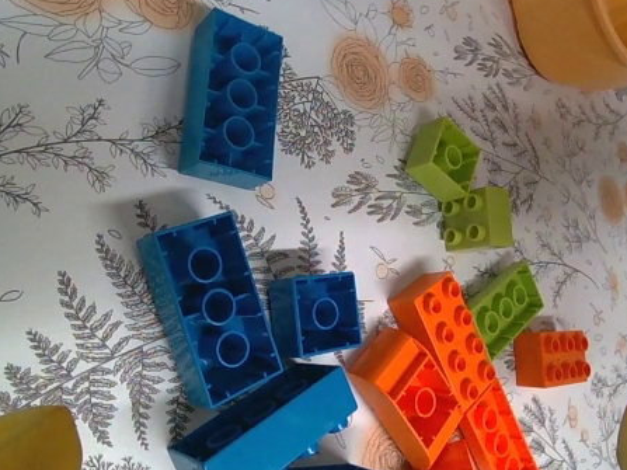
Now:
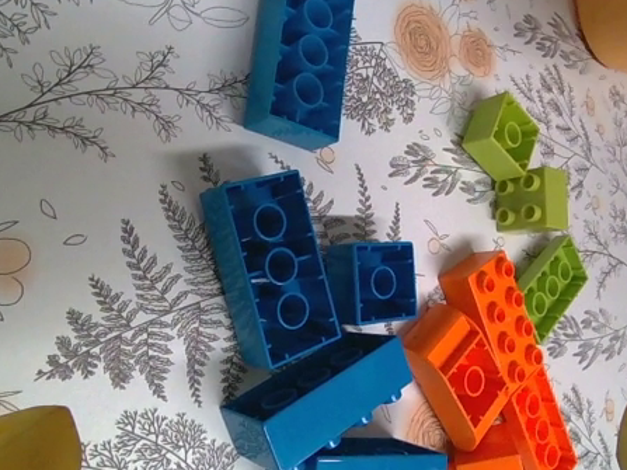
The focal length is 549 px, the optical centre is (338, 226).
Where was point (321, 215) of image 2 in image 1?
[264, 250]
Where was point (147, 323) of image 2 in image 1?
[89, 371]
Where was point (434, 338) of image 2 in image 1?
[382, 363]
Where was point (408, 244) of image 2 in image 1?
[349, 274]
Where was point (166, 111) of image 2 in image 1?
[99, 162]
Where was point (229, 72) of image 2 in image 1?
[162, 119]
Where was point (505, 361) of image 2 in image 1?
[457, 379]
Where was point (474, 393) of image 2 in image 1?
[426, 414]
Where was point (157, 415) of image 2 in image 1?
[103, 462]
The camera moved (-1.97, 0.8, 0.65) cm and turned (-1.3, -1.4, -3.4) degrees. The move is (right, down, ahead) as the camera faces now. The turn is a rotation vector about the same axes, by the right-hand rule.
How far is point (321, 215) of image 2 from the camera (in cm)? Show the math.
In image 1: (264, 250)
Lens distortion: small
Without the rotation = (264, 250) rotated by (1.3, 1.4, 3.4) degrees = (277, 233)
Disparity in x = 277 - 321 = -44 px
Pixels from centre = 277 - 338 = -61 px
Depth = (focal length * move right - pixels from centre * move ahead) / disparity = (549 * (-1.97) - (-61) * 0.65) / (-44) = (-1081.53 - (-39.65)) / (-44) = -1041.88 / (-44) = 23.7 cm
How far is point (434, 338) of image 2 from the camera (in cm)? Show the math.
In image 1: (382, 363)
Lens distortion: small
Without the rotation = (382, 363) rotated by (1.3, 1.4, 3.4) degrees = (387, 353)
Disparity in x = 387 - 434 = -47 px
Pixels from centre = 387 - 338 = 49 px
Depth = (focal length * move right - pixels from centre * move ahead) / disparity = (549 * (-1.97) - 49 * 0.65) / (-47) = (-1081.53 - 31.85) / (-47) = -1113.38 / (-47) = 23.7 cm
